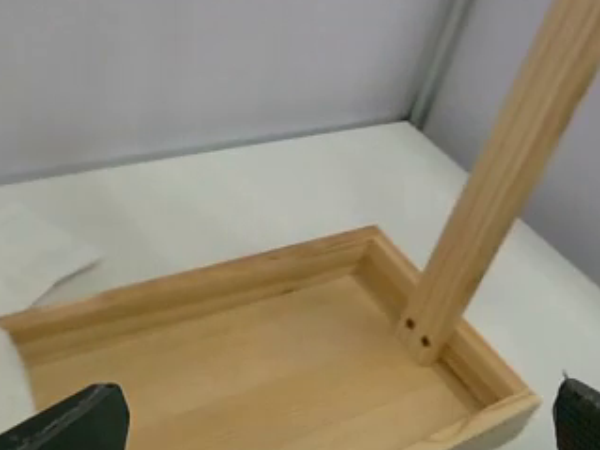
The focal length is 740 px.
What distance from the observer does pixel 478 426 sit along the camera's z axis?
1.804ft

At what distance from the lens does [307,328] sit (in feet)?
2.141

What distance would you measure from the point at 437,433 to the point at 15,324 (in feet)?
1.045

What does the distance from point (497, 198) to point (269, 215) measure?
0.961ft

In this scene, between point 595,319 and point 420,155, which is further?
point 420,155

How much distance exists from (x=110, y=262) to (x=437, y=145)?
55.1cm

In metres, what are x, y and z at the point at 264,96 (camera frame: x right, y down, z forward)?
(-0.042, -0.151, 0.902)

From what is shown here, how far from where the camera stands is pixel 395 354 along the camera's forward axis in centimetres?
65.4

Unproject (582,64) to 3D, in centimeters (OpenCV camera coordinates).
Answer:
(18.2, -10.2, 47.8)

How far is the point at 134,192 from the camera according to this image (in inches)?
29.90

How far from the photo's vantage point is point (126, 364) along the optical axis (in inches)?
22.67

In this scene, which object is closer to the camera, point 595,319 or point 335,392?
point 335,392

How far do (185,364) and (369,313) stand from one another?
0.189m

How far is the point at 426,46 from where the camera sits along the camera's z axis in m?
1.012

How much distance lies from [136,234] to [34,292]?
12.5cm

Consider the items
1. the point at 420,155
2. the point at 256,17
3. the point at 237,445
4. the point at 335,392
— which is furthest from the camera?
the point at 420,155

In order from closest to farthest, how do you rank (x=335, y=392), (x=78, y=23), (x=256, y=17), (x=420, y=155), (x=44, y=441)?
(x=44, y=441) < (x=335, y=392) < (x=78, y=23) < (x=256, y=17) < (x=420, y=155)

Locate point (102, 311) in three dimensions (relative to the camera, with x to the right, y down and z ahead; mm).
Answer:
(-150, 67, 562)

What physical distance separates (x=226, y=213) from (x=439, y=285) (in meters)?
0.252

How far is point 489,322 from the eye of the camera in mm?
728

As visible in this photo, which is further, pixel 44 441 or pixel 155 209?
pixel 155 209

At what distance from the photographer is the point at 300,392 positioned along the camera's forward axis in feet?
1.951

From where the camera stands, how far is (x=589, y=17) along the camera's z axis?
1.527 feet
